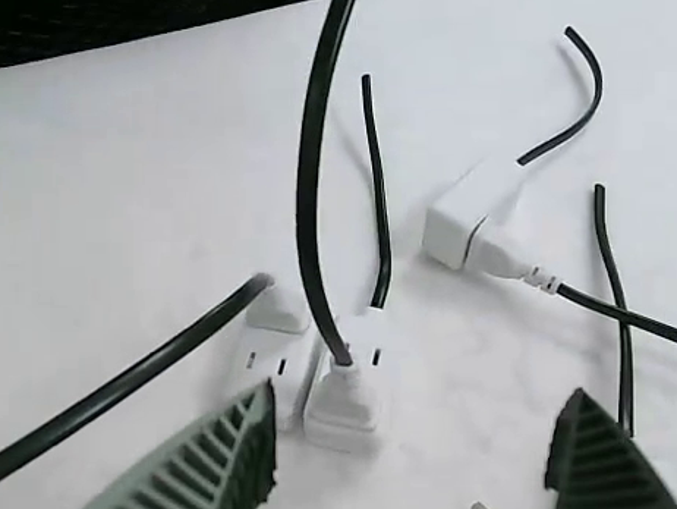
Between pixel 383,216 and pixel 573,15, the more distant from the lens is pixel 573,15.
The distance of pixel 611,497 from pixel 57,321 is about 25.5 centimeters.
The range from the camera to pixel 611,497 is 9.7 centimeters.
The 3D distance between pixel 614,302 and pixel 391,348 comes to 10.0 centimeters.
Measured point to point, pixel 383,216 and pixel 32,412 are 17.7 centimeters apart.
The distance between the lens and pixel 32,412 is 26.5 centimeters.
